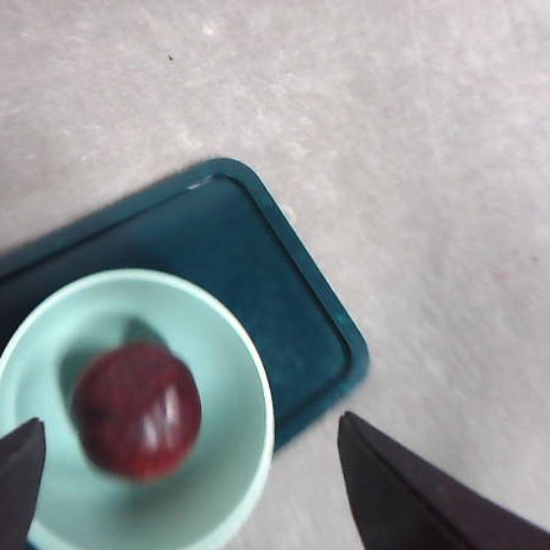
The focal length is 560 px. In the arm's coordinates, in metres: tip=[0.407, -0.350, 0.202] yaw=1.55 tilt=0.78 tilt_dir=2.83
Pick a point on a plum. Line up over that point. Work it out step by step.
Plum: pixel (137, 411)
Spot straight below the gripper: (114, 476)
Gap right in the picture ≈ 0.005 m
Gap up in the picture ≈ 0.025 m
Picture right, in the arm's axes = (cos(yaw), sin(yaw)) = (cos(1.55), sin(1.55)) = (0.021, 1.000)
Picture up, in the arm's axes = (-sin(yaw), cos(yaw)) = (-1.000, 0.021)
Move = gap right × picture right + gap up × picture up = 0.005 × (0.021, 1.000) + 0.025 × (-1.000, 0.021) = (-0.025, 0.006) m
New position = tip + move = (0.407, -0.350) + (-0.025, 0.006) = (0.382, -0.344) m
Distance to move = √((-0.025)² + 0.006²) = 0.026 m
Lined up before the move (within 0.02 m)? 0.026 ≥ 0.02, so no
